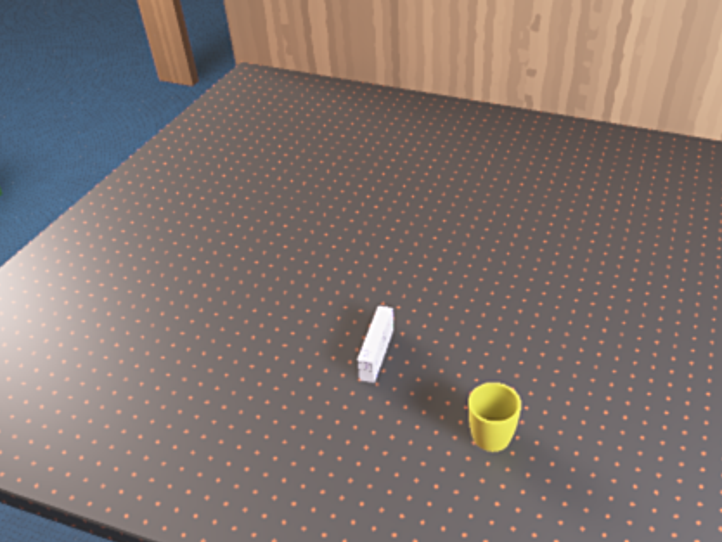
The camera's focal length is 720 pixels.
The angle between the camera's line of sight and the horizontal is 41 degrees.
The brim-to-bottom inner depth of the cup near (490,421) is 2 inches.
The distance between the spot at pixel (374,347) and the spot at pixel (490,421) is 6 inches.
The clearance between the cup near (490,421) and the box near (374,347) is 4 inches.
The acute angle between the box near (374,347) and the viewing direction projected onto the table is 19 degrees.
